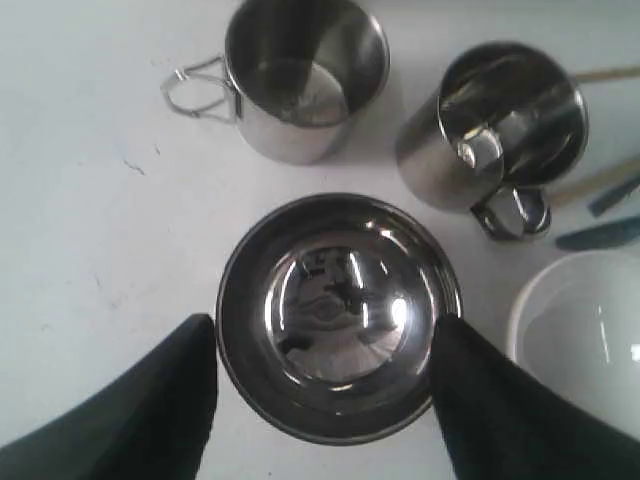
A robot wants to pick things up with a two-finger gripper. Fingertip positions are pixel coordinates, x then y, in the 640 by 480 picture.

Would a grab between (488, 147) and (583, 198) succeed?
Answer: Yes

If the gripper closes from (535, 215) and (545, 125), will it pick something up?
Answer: No

